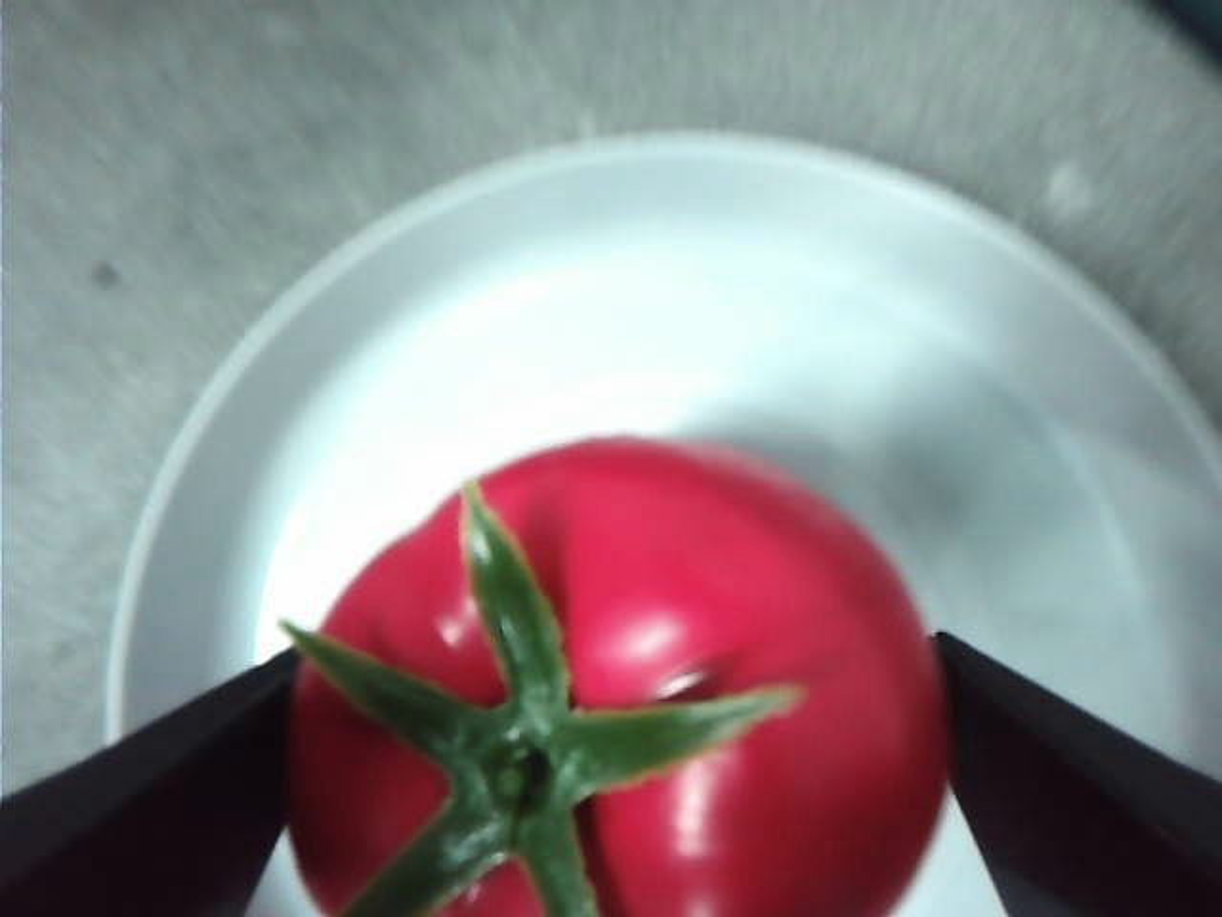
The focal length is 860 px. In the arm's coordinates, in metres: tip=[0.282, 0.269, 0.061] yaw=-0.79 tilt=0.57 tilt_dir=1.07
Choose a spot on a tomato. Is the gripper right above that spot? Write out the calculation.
Tomato: at (697, 574)
Where the gripper would land: (633, 662)
Gap right in the image ≈ 0.013 m
Gap up in the image ≈ 0.011 m
Image right, in the arm's axes = (cos(yaw), sin(yaw)) = (cos(-0.79), sin(-0.79)) = (0.704, -0.710)
Image up, in the arm's axes = (-sin(yaw), cos(yaw)) = (0.710, 0.704)
Move = gap right · image right + gap up · image up = 0.013 · (0.704, -0.710) + 0.011 · (0.710, 0.704) = (0.017, -0.001) m
Goal = tip + move = (0.282, 0.269) + (0.017, -0.001) = (0.299, 0.268) m
Length of the move = √(0.017² + (-0.001)²) = 0.017 m
Lined up (within 0.02 m)? 0.017 < 0.02, so yes
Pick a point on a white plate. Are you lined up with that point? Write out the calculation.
White plate: at (795, 304)
Where the gripper would land: (633, 662)
Gap right in the image ≈ 0.024 m
Gap up in the image ≈ 0.062 m
Image right, in the arm's axes = (cos(yaw), sin(yaw)) = (cos(-0.79), sin(-0.79)) = (0.704, -0.710)
Image up, in the arm's axes = (-sin(yaw), cos(yaw)) = (0.710, 0.704)
Move = gap right · image right + gap up · image up = 0.024 · (0.704, -0.710) + 0.062 · (0.710, 0.704) = (0.061, 0.027) m
Goal = tip + move = (0.282, 0.269) + (0.061, 0.027) = (0.343, 0.296) m
Length of the move = √(0.061² + 0.027²) = 0.067 m
Lined up (within 0.02 m)? 0.067 ≥ 0.02, so no
